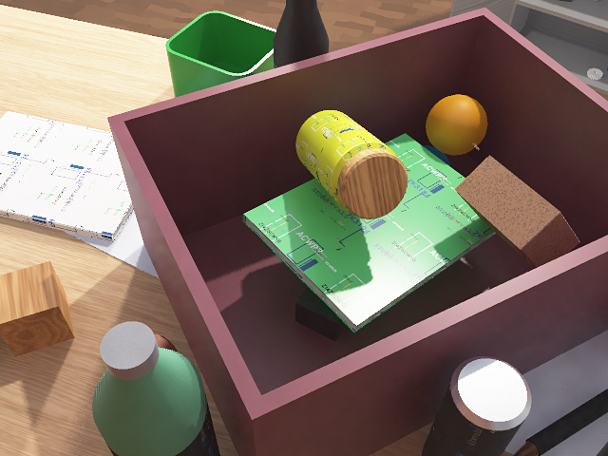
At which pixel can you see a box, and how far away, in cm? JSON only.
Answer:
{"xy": [517, 213], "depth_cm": 51.0}

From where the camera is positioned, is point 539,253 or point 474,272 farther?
point 474,272

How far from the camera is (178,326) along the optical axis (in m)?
0.597

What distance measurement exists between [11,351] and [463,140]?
0.478 meters

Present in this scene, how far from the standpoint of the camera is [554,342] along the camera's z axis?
0.542 meters

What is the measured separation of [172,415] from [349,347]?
0.240m

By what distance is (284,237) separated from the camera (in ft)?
1.805

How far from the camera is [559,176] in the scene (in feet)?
2.050

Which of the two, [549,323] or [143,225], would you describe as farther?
[143,225]

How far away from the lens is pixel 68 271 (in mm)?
638

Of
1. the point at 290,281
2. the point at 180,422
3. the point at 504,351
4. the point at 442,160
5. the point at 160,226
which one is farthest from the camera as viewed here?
the point at 442,160

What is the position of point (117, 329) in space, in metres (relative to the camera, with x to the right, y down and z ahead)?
(-0.105, 0.057, 0.352)

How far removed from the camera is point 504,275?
25.02 inches

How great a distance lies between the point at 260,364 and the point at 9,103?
1.667 feet

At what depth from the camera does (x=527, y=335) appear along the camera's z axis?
1.617 ft

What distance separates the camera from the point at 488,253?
0.654m

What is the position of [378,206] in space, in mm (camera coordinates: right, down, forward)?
(61, -17, 511)

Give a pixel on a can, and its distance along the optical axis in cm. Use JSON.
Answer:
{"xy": [479, 409], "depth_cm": 40.4}

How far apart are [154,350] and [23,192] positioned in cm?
42.9
